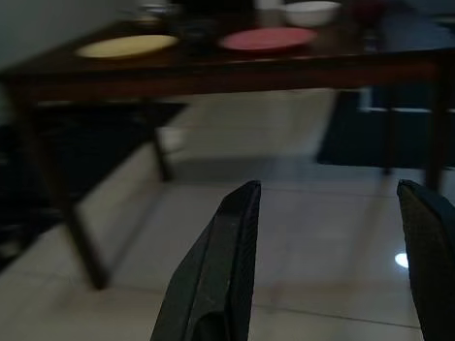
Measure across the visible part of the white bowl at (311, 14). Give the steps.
Real size ~ 13.5 cm
Opposite edges: (284, 14), (337, 14)
Apparent size = 337 - 284 = 53 px
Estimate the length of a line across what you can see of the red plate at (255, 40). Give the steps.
Real size ~ 20.5 cm
Opposite edges: (221, 42), (314, 37)
Apparent size = sqrt((314 - 221)**2 + (42 - 37)**2) = 93 px
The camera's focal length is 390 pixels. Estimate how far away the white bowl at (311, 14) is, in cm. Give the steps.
Distance from the camera = focal length * real size / apparent size = 390 * 13.5 / 53 = 99.3 cm
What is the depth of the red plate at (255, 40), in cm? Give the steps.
Distance from the camera = focal length * real size / apparent size = 390 * 20.5 / 93 = 86.0 cm
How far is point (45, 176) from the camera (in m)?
0.939
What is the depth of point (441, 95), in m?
0.764
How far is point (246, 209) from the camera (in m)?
0.091
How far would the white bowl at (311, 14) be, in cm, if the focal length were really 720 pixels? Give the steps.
Distance from the camera = focal length * real size / apparent size = 720 * 13.5 / 53 = 183.4 cm
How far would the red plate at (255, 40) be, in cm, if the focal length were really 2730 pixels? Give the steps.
Distance from the camera = focal length * real size / apparent size = 2730 * 20.5 / 93 = 601.8 cm
